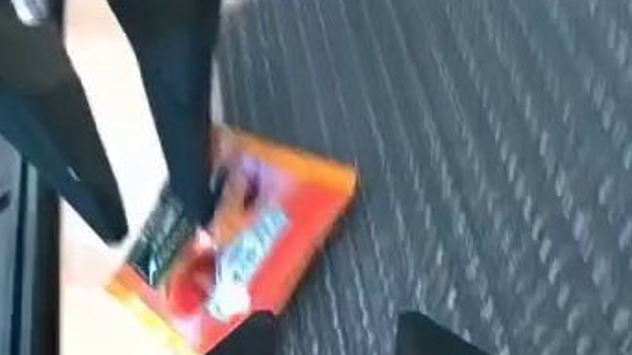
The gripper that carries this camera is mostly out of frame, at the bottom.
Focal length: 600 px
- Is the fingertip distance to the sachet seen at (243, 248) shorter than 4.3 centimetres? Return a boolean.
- False
